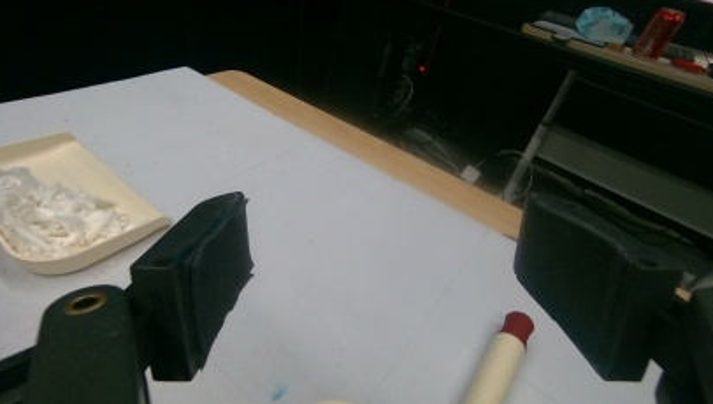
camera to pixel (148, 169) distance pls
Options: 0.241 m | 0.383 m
0.383 m

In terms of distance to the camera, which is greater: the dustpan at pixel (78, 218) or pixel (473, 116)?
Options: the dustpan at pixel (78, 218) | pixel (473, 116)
pixel (473, 116)

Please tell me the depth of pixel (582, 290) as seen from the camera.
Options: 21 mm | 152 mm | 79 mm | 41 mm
79 mm

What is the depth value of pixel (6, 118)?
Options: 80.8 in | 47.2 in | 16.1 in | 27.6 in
16.1 in

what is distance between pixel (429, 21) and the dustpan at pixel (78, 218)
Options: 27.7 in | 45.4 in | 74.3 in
74.3 in

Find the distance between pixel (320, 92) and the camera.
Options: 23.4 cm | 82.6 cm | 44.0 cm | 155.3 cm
155.3 cm

